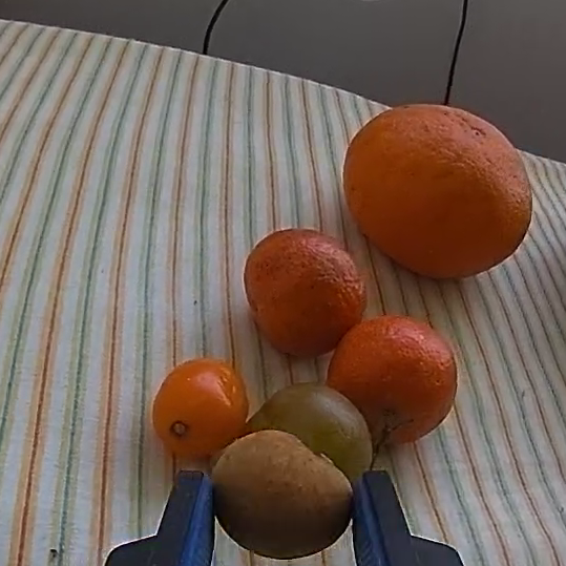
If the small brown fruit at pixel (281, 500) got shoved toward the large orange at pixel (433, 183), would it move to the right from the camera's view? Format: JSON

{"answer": "yes"}

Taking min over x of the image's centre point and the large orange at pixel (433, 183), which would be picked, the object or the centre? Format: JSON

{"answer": "the centre"}

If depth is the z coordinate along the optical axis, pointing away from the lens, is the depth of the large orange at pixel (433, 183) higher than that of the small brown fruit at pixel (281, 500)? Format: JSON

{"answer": "yes"}

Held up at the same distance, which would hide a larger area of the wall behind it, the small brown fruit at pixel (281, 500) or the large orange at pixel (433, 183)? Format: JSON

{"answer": "the large orange"}

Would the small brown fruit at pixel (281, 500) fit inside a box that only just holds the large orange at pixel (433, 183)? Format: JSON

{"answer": "yes"}

